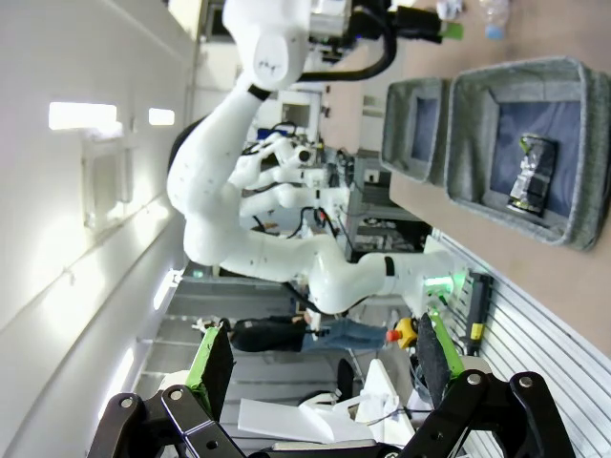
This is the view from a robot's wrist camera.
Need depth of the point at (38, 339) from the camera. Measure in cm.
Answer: 164.5 centimetres
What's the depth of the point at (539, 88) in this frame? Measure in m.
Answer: 0.396 metres
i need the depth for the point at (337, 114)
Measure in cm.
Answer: 221.0 centimetres
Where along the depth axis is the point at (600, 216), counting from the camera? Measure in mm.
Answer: 300 millimetres
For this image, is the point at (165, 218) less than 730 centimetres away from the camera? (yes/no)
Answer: yes
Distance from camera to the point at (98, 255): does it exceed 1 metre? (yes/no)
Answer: yes
